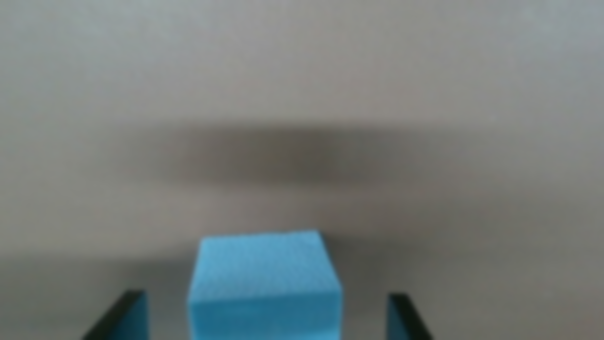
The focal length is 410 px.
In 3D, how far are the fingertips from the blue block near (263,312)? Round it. 0.01 meters
